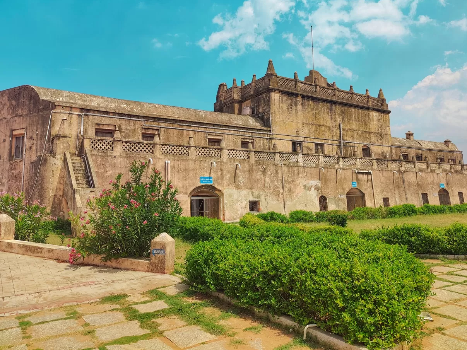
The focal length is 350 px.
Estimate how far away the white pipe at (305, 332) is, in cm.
444.5
